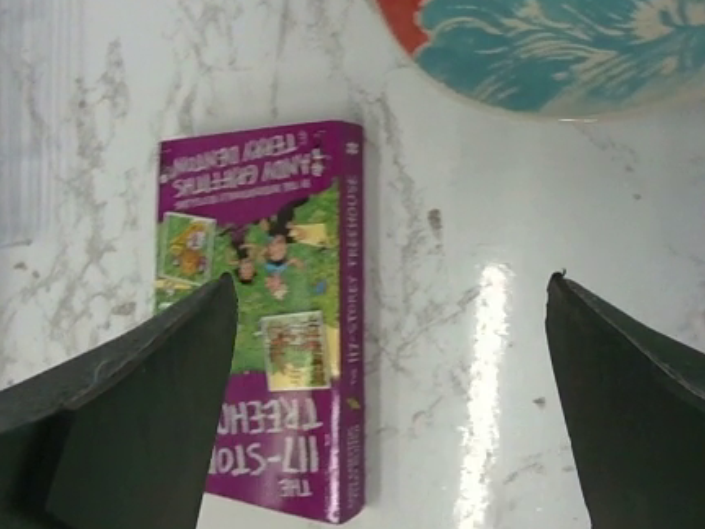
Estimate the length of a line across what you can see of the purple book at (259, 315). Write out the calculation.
Physical span ≈ 19.5 cm
Opposite edges: (259, 129), (259, 503)
Apparent span = 503 - 129 = 374 px
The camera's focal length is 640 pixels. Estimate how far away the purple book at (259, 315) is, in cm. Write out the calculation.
Depth = focal length × physical span / apparent span = 640 × 19.5 / 374 = 33.4 cm
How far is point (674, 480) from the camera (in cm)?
8.1
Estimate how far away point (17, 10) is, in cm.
51.0
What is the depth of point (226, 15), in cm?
39.2
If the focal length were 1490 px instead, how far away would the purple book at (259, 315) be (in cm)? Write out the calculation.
Depth = focal length × physical span / apparent span = 1490 × 19.5 / 374 = 77.7 cm
